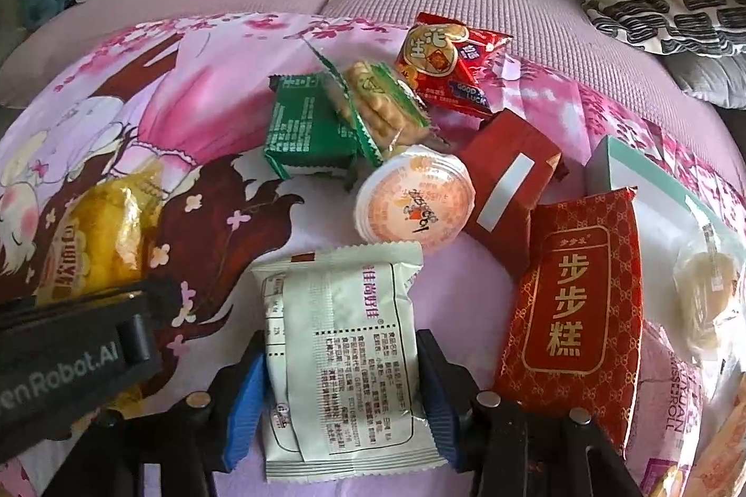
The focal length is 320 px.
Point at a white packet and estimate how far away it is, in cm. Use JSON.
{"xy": [344, 366], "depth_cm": 9.8}
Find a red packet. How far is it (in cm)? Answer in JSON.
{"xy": [581, 303], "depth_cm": 9.1}
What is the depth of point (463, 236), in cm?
13.5
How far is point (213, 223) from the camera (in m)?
0.14
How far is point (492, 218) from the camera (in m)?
0.12
